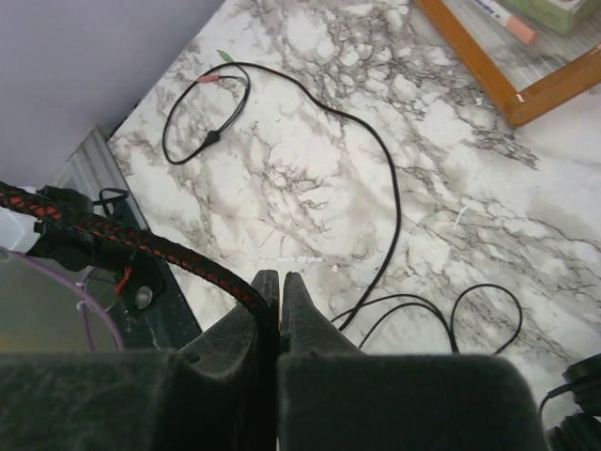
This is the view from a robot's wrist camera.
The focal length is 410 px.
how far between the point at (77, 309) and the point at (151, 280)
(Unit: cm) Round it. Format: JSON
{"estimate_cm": 16}
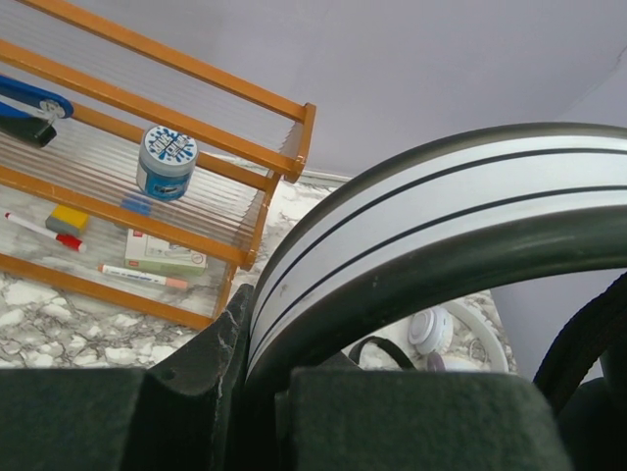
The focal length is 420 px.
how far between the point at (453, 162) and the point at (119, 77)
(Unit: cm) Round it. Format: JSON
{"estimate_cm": 44}
